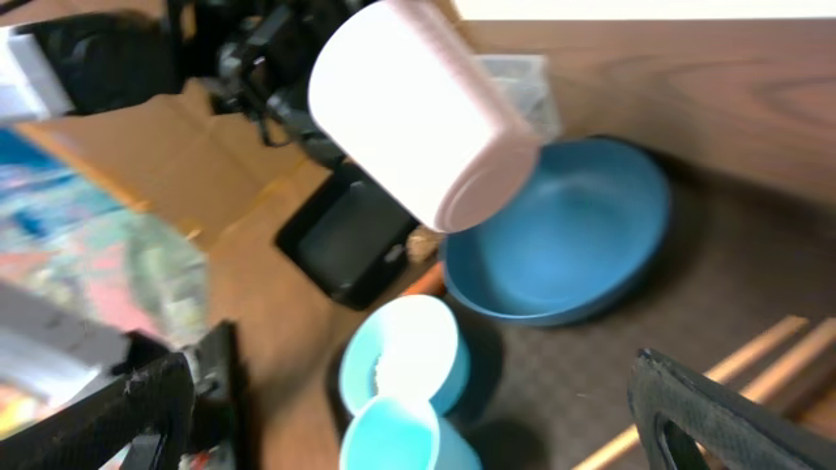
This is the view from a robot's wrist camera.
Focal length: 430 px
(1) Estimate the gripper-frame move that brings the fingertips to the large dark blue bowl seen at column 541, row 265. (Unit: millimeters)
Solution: 119 mm to the right, then 125 mm down, then 284 mm forward
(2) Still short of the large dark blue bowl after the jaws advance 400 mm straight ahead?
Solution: no
